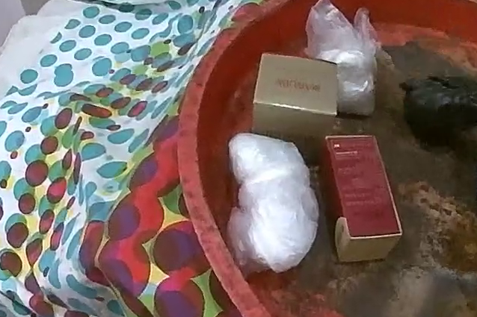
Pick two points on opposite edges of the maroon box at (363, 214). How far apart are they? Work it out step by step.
Physical span ≈ 6.8 cm
Edges: (346, 136), (373, 259)
Span in pixels = √((373 − 346)² + (259 − 136)²) = 126 px
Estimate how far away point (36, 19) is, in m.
0.575
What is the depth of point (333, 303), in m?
0.228
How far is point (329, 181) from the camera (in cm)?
24.3
